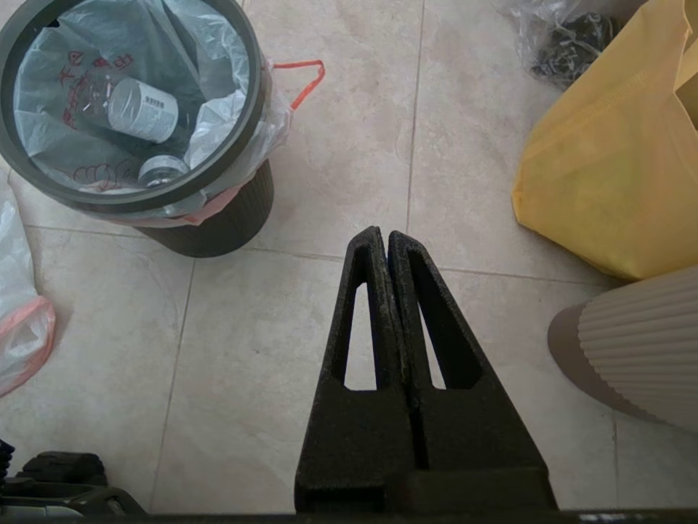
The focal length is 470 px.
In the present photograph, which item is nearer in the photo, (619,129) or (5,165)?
(619,129)

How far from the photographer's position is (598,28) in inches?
27.40

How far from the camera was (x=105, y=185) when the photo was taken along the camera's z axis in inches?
20.20

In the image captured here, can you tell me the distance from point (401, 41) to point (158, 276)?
538 mm

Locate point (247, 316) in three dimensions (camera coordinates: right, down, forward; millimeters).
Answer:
(-146, 79, 678)

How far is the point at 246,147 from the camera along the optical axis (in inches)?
17.43

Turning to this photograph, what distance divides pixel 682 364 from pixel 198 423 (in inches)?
22.43

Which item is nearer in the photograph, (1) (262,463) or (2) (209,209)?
(2) (209,209)

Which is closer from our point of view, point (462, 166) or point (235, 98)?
point (235, 98)

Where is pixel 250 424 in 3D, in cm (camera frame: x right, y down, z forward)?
(-13.5, 22.3, 64.1)

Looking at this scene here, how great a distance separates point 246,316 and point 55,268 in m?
0.291

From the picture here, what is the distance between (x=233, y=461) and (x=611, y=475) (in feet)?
1.699

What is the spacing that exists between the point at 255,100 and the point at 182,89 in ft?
0.689

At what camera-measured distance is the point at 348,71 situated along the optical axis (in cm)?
76.0

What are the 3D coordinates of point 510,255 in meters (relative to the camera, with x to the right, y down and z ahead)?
(0.243, -0.009, 0.705)

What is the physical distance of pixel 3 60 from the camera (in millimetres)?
447

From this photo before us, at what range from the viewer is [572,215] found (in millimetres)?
608

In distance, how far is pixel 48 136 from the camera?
18.50 inches

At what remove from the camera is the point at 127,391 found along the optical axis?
2.112 feet

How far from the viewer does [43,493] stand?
0.416m

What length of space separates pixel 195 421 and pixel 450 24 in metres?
0.737
